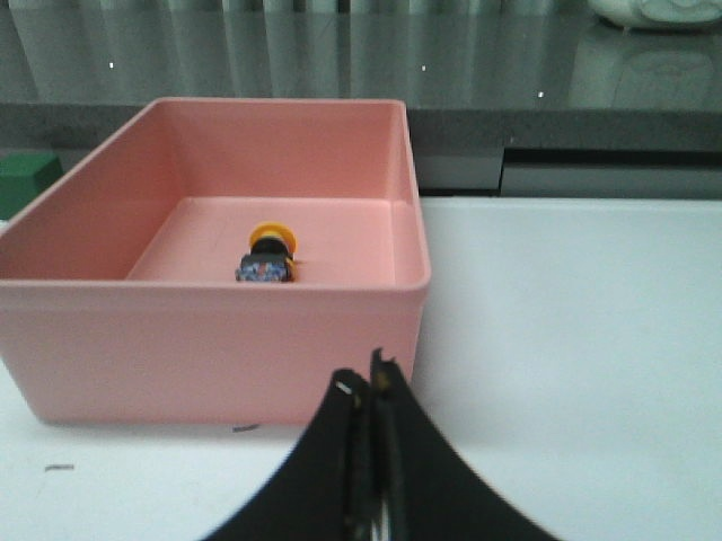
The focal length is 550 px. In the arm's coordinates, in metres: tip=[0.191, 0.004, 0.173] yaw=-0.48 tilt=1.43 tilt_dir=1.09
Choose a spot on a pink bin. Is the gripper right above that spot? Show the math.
Pink bin: pixel (129, 324)
Going straight down, the gripper lands: below the picture
Gap right in the picture ≈ -0.125 m
Gap up in the picture ≈ 0.149 m
Picture right, in the arm's axes = (cos(yaw), sin(yaw)) = (cos(-0.48), sin(-0.48)) = (0.887, -0.462)
Picture up, in the arm's axes = (-sin(yaw), cos(yaw)) = (0.462, 0.887)
Move = gap right × picture right + gap up × picture up = -0.125 × (0.887, -0.462) + 0.149 × (0.462, 0.887) = (-0.042, 0.190) m
New position = tip + move = (0.191, 0.004) + (-0.042, 0.190) = (0.149, 0.194) m
Length of the move = √((-0.042)² + 0.190²) = 0.195 m
Lined up (within 0.02 m)? 0.195 ≥ 0.02, so no
